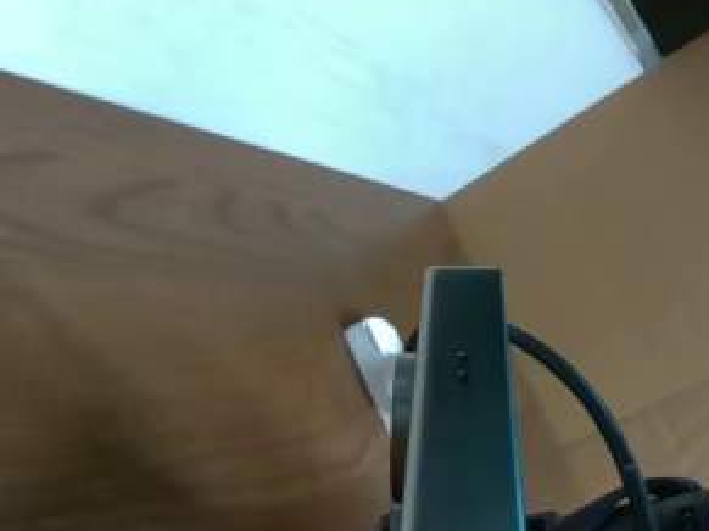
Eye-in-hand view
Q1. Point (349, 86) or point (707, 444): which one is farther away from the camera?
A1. The farther one is point (707, 444).

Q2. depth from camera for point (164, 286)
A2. Roughly 61.6 centimeters from the viewpoint.

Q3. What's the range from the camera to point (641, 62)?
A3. 104.0 centimeters, roughly.

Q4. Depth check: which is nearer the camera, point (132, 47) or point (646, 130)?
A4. Looks like point (132, 47).

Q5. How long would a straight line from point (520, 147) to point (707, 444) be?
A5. The distance is about 49.6 centimeters.

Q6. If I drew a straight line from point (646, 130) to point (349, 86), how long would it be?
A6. 47.9 centimeters

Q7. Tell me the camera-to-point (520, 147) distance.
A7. 115.0 centimeters, roughly.

